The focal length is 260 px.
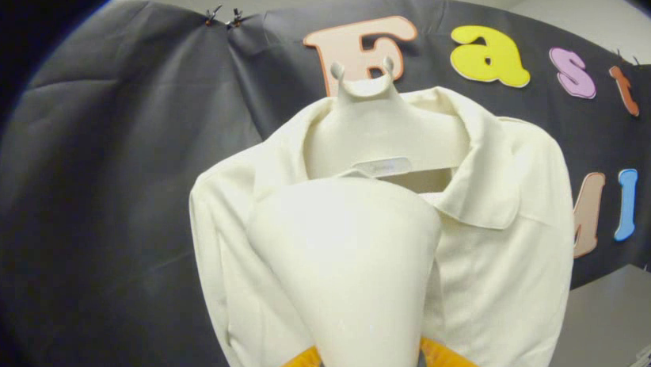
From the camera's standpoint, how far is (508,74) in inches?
19.07

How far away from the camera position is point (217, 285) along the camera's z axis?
217mm

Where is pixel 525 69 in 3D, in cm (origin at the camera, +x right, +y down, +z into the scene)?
(50.8, -40.5, 47.2)

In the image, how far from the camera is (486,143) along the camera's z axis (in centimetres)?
18.6

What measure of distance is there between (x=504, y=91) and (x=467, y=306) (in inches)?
23.80

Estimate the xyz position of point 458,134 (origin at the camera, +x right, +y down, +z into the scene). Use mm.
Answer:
(116, -55, 204)

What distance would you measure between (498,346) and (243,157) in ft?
1.131

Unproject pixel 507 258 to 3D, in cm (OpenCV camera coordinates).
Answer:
(15.9, 7.1, 17.4)

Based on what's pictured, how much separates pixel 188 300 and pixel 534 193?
553 mm

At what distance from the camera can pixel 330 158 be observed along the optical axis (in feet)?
0.731

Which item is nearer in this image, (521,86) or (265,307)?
(265,307)

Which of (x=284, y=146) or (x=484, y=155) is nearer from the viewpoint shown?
(x=484, y=155)

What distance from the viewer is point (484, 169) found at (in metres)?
0.183

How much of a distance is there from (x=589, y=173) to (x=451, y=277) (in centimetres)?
70.7

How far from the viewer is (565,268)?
0.160 metres

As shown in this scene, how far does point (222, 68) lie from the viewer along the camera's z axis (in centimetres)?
57.9

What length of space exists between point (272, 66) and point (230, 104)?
159 millimetres

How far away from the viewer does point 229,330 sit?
20.8 cm

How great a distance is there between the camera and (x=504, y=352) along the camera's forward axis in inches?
6.16

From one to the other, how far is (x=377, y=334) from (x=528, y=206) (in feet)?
0.640
